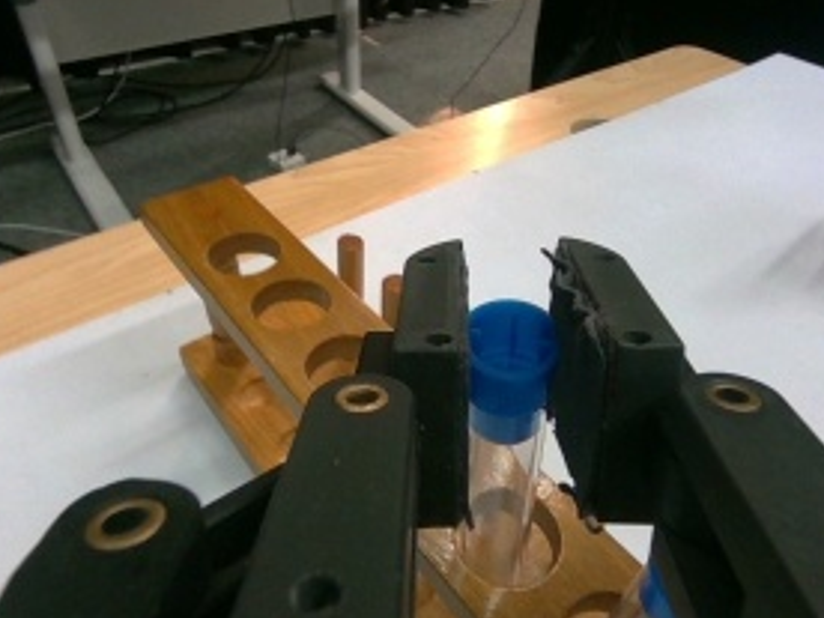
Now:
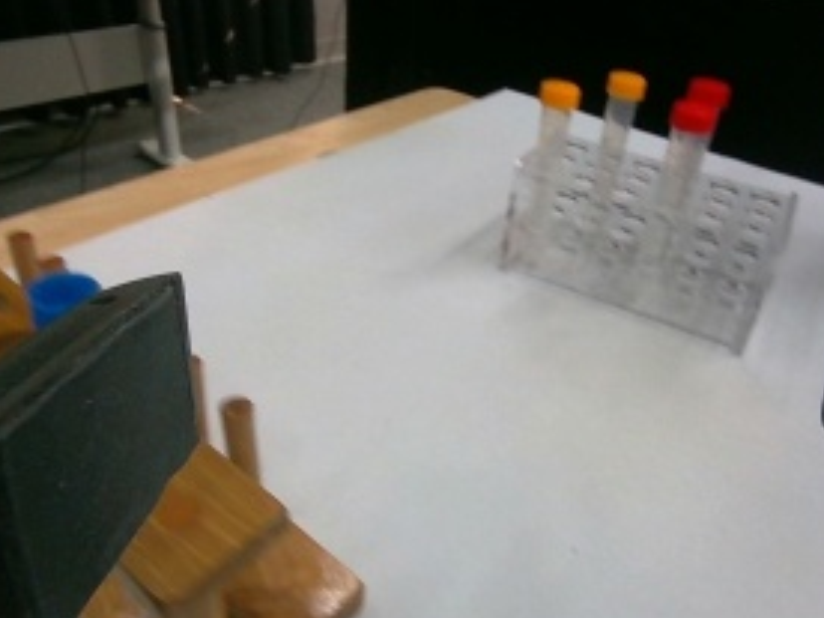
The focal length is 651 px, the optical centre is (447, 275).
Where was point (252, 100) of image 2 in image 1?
[428, 34]
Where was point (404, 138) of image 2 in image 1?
[674, 111]
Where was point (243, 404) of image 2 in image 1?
hidden
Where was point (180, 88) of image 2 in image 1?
[363, 20]
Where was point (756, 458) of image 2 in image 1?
out of view
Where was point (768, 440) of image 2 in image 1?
out of view
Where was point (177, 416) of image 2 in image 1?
on the gripper
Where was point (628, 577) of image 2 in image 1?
out of view
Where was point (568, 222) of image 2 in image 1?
out of view
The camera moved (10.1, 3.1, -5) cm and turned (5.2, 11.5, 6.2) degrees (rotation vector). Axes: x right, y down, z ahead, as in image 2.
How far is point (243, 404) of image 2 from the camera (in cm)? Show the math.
Match in image 1: hidden, so can't triangulate
Depth by eye ~ 20.5 cm
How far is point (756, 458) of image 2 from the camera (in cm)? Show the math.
Match in image 1: out of view, so can't triangulate
Depth by eye ~ 30.5 cm
